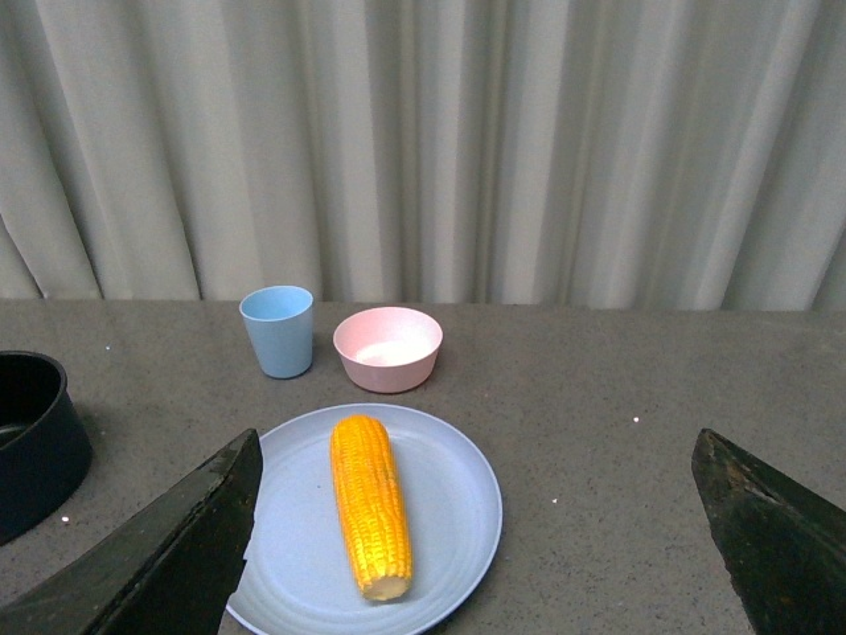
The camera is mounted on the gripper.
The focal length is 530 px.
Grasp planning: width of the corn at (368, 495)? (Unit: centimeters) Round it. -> 5 centimeters
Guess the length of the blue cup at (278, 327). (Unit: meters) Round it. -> 0.10 meters
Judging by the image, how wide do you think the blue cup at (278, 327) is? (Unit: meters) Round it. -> 0.07 meters
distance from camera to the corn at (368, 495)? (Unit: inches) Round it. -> 15 inches
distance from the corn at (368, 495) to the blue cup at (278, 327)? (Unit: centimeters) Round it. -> 22 centimeters
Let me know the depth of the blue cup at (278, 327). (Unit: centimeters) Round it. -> 54 centimeters
